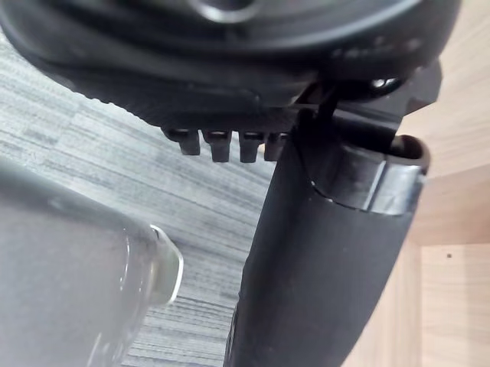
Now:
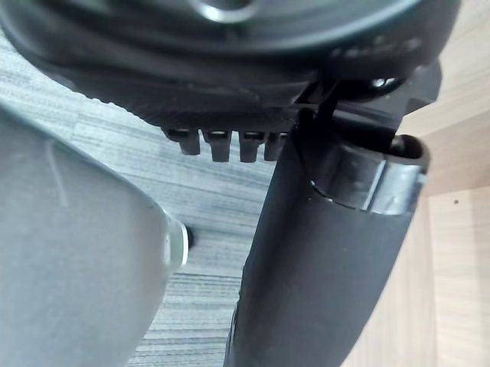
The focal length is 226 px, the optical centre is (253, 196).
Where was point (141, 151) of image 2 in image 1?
[137, 152]
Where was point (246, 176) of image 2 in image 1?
[242, 196]
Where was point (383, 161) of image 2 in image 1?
on the gripper
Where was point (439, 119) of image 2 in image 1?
[442, 166]
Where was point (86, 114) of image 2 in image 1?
[89, 106]
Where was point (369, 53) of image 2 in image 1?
on the gripper
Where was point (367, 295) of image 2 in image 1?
on the gripper
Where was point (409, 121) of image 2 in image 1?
hidden
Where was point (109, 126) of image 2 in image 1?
[110, 122]
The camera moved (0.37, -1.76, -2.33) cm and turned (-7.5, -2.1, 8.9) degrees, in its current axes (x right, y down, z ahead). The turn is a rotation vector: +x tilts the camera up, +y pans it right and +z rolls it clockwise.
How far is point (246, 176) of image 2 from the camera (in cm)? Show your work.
Match in image 1: (242, 196)
Lens distortion: small
Corrected for the turn = (242, 196) rotated by (7.5, 2.1, -8.9) degrees = (248, 167)
Shift in y = 167 − 176 = -9 px, too small to triangulate
Depth by eye ≈ 57.5 cm
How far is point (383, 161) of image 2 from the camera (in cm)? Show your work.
Match in image 1: it moves with the camera, so can't triangulate
Depth by eye ≈ 3.8 cm
